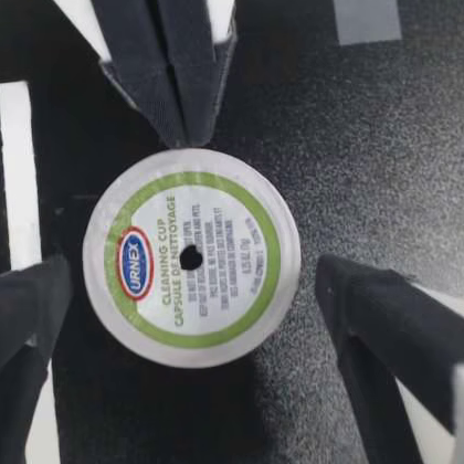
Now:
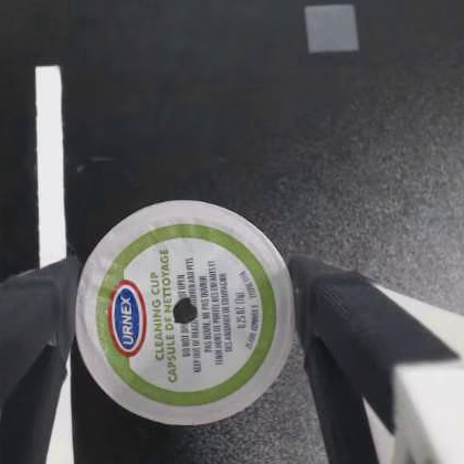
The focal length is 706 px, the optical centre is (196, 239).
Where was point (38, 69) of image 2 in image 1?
[0, 86]
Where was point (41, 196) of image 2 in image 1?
[13, 247]
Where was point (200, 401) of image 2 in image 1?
moved
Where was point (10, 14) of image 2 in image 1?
out of view
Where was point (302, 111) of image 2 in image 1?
[332, 123]
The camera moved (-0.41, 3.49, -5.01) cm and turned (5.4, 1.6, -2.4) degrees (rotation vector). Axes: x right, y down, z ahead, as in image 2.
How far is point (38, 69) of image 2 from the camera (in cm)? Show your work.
Same point in image 1: (0, 86)
Lens distortion: small
With the camera's turn undone = (0, 86) rotated by (-5.4, -1.6, 2.4) degrees = (-13, 145)
Shift in y = 145 - 69 = 76 px
Pixels from centre = 145 - 239 = -94 px
Depth = (focal length · move down - pixels from centre · move ahead) / shift = (706 · 3.49 - (-94) · (-5.01)) / 76 = (2463.94 - 470.94) / 76 = 1993 / 76 = 26.2 cm
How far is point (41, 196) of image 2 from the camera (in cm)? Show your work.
Same point in image 1: (13, 247)
Lens distortion: small
With the camera's turn undone = (13, 247) rotated by (-5.4, -1.6, 2.4) degrees = (-11, 306)
Shift in y = 306 - 196 = 110 px
Pixels from centre = 306 - 239 = 67 px
Depth = (focal length · move down - pixels from centre · move ahead) / shift = (706 · 3.49 - 67 · (-5.01)) / 110 = (2463.94 - (-335.67)) / 110 = 2799.61 / 110 = 25.5 cm
